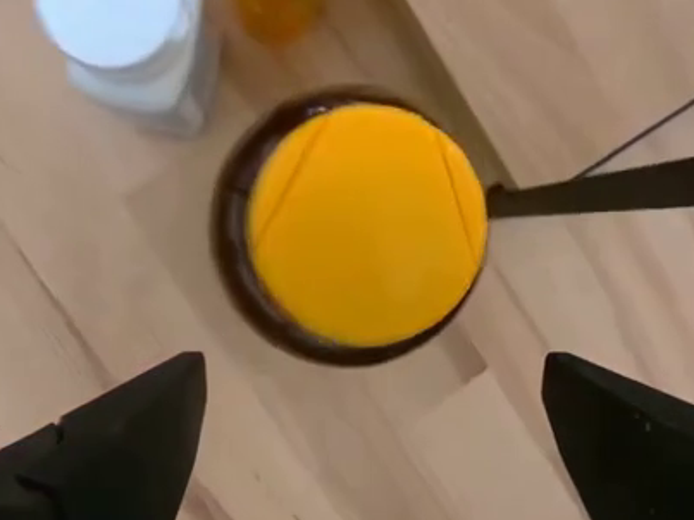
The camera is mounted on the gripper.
What would you say the width of the yellow cap at pixel <364, 202> is?
Answer: A grasp on the yellow cap at pixel <364, 202> requires a jaw opening of about 4.4 cm.
Would you say the yellow cap at pixel <364, 202> or the white medicine bottle at pixel <119, 9> is farther from the camera?
Answer: Between the yellow cap at pixel <364, 202> and the white medicine bottle at pixel <119, 9>, the object deeper in the scene is the white medicine bottle.
What is the distance between the white medicine bottle at pixel <119, 9> and the yellow cap at pixel <364, 202>, measured point to point?
Answer: The segment joining the white medicine bottle at pixel <119, 9> and the yellow cap at pixel <364, 202> has a length of 9.8 cm.
